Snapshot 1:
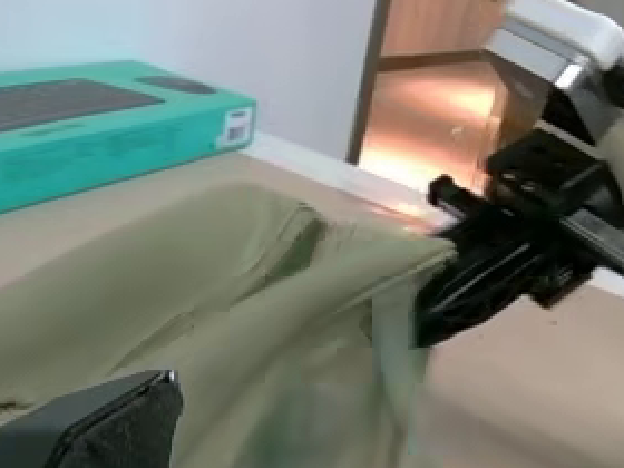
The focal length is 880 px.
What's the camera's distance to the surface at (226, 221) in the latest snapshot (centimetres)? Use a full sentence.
From the lens, the surface at (226, 221) in the latest snapshot is about 29.2 cm away.
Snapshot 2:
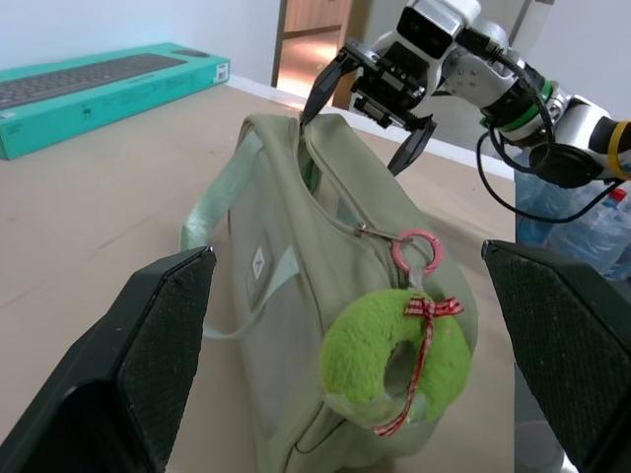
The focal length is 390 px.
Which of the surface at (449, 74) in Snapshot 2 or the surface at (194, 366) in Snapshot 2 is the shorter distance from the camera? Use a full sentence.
Out of the surface at (449, 74) in Snapshot 2 and the surface at (194, 366) in Snapshot 2, closest to the camera is the surface at (194, 366) in Snapshot 2.
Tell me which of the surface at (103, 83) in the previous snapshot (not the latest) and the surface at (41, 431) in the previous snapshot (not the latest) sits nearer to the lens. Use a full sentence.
Looking at the surface at (103, 83) in the previous snapshot (not the latest) and the surface at (41, 431) in the previous snapshot (not the latest), what sits nearer the lens is the surface at (41, 431) in the previous snapshot (not the latest).
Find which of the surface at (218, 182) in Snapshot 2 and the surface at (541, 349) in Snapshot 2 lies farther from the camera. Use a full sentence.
Between the surface at (218, 182) in Snapshot 2 and the surface at (541, 349) in Snapshot 2, the one lying at greater depth is the surface at (218, 182) in Snapshot 2.
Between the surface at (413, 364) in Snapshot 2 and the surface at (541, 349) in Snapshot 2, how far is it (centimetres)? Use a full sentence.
A straight line from the surface at (541, 349) in Snapshot 2 to the surface at (413, 364) in Snapshot 2 would be 8.2 cm long.
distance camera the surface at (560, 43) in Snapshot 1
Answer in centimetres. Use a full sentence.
Measured from the camera, the surface at (560, 43) in Snapshot 1 is 31.0 cm away.
